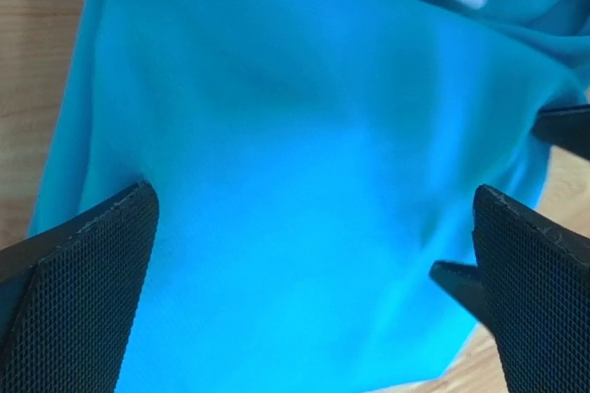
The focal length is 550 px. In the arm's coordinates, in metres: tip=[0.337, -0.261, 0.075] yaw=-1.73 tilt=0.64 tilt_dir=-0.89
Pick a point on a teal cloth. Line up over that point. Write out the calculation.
Teal cloth: pixel (314, 100)
Spot straight below the gripper: (262, 140)
Gap right in the picture ~ 0.018 m
Gap up in the picture ~ 0.011 m
Picture right, in the arm's axes = (cos(yaw), sin(yaw)) = (cos(-1.73), sin(-1.73)) = (-0.159, -0.987)
Picture up, in the arm's axes = (-sin(yaw), cos(yaw)) = (0.987, -0.159)
Move = gap right * picture right + gap up * picture up = 0.018 * (-0.159, -0.987) + 0.011 * (0.987, -0.159) = (0.008, -0.020) m
New position = tip + move = (0.337, -0.261) + (0.008, -0.020) = (0.345, -0.281) m
Length of the move = sqrt(0.008**2 + (-0.020)**2) = 0.022 m
Lined up already (within 0.02 m)? 0.022 >= 0.02, so no
